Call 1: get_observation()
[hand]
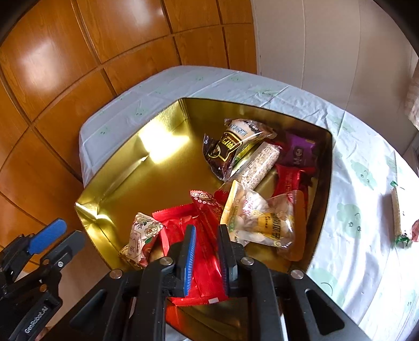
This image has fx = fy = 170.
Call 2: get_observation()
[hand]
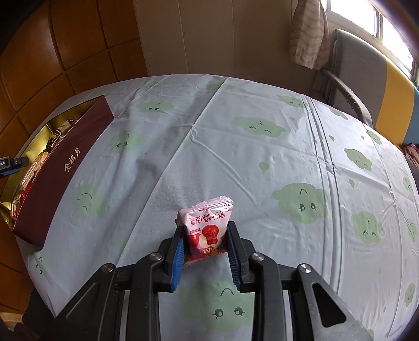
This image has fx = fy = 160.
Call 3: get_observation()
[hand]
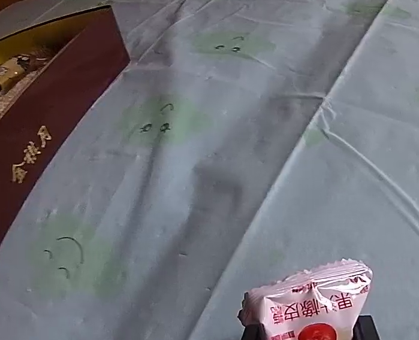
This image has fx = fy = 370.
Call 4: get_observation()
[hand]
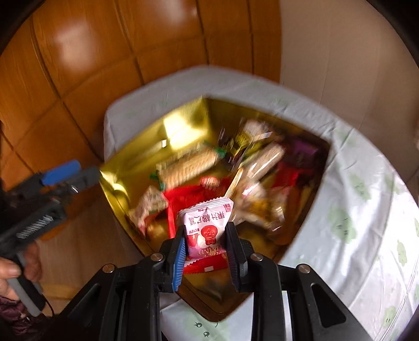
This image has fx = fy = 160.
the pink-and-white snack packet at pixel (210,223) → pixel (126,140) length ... 0.332 metres.
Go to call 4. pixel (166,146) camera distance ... 0.304 metres.
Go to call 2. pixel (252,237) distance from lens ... 0.123 metres.
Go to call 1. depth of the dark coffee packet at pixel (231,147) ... 0.210 metres.
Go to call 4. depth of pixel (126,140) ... 0.343 metres.
